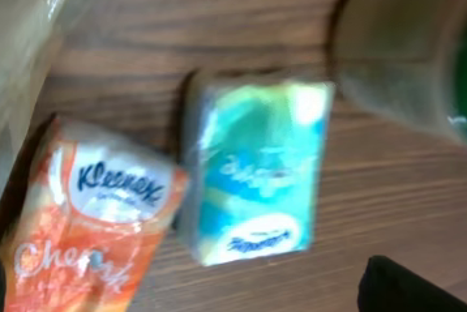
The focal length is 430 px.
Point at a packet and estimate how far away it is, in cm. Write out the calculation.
Pixel: (107, 188)
Opposite edges: (21, 217), (147, 267)
Size in the image = √((147 − 21)² + (267 − 217)²) = 136 px
Physical size ≈ 4.8 cm
Distance from the camera = focal length × physical size ÷ size in the image = 430 × 4.8 ÷ 136 = 15.2 cm
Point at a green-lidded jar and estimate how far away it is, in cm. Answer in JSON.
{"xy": [465, 45], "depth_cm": 12.6}
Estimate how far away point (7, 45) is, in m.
0.15
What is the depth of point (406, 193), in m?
0.23
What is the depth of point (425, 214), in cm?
24.2
